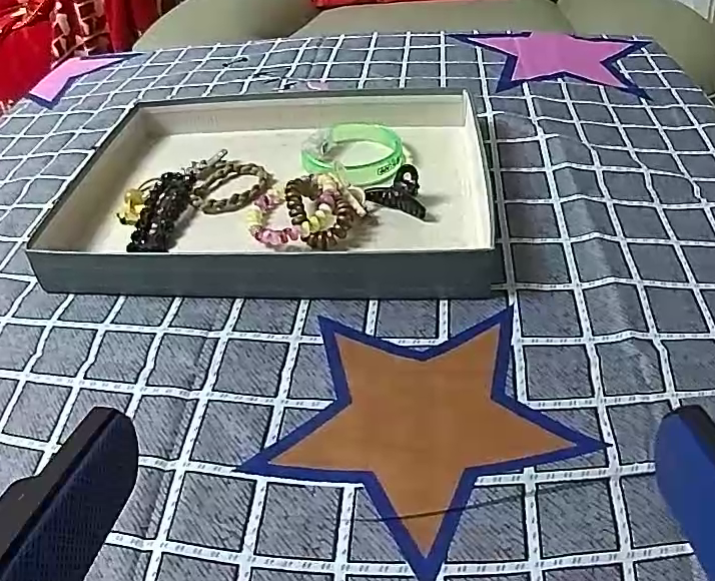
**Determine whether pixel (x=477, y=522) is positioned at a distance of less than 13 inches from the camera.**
yes

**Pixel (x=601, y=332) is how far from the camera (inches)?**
12.4 inches

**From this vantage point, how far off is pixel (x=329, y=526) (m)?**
0.250 metres

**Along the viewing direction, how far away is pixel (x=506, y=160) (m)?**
0.453 metres

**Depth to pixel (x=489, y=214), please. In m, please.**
0.353 metres

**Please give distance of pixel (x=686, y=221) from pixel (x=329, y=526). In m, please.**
0.312 metres

